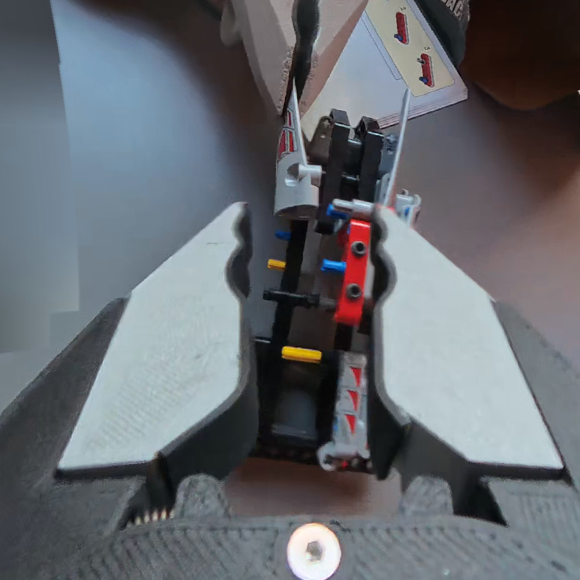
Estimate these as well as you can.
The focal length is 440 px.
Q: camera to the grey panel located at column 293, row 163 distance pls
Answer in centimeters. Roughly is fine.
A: Approximately 16 cm
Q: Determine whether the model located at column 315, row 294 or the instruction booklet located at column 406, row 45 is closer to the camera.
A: The model
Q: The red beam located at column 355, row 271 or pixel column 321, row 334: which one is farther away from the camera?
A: Pixel column 321, row 334
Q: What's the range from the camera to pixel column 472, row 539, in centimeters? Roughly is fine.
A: Approximately 5 cm
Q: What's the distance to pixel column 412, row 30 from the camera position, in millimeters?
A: Approximately 295 mm
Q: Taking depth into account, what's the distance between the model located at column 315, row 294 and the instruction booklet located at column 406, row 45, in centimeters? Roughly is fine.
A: Approximately 21 cm
